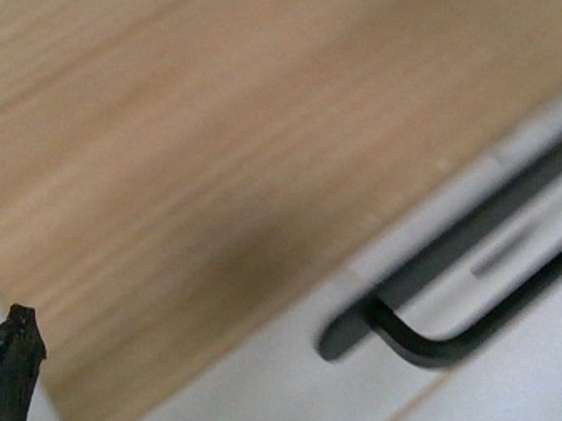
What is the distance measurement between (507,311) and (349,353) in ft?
0.185

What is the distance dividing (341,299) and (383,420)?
5.88 inches

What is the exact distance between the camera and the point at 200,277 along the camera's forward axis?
0.644 feet

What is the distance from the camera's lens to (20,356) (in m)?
0.093

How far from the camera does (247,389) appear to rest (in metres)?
0.216

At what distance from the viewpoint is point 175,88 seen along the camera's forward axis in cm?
24.3

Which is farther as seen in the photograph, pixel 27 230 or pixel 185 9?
pixel 185 9

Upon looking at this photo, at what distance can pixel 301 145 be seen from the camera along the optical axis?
21.8cm

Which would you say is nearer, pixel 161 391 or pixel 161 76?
pixel 161 391

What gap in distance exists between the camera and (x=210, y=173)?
0.217m

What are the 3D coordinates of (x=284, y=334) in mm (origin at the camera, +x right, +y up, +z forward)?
(1, -38, 208)

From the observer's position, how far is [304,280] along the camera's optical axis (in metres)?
0.194

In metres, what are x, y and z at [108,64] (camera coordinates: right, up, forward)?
(-0.068, 0.057, 0.257)

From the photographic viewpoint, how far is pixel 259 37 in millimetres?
251

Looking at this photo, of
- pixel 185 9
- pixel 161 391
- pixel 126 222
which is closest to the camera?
pixel 161 391

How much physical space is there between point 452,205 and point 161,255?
9.7 cm

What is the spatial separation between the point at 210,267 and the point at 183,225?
18 millimetres

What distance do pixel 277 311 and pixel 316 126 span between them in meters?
0.065

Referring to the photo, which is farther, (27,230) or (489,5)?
(489,5)

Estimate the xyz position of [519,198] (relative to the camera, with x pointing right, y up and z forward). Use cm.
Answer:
(8.6, 0.4, 24.7)

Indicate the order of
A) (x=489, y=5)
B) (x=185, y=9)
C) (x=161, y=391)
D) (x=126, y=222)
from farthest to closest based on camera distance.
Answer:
(x=185, y=9) → (x=489, y=5) → (x=126, y=222) → (x=161, y=391)

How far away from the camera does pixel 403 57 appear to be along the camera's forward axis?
233 mm

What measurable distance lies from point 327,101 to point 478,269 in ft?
0.345
